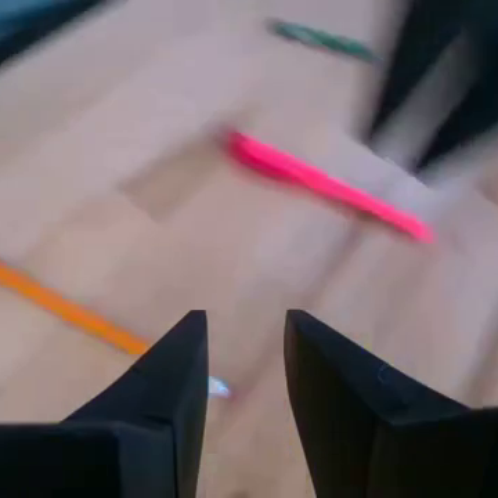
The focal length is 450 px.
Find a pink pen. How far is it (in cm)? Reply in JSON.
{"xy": [267, 159], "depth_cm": 26.3}
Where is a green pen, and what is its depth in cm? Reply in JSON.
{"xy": [295, 32], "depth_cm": 32.3}
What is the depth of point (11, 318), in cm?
20.8
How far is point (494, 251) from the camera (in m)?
0.283
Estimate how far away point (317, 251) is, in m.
0.256
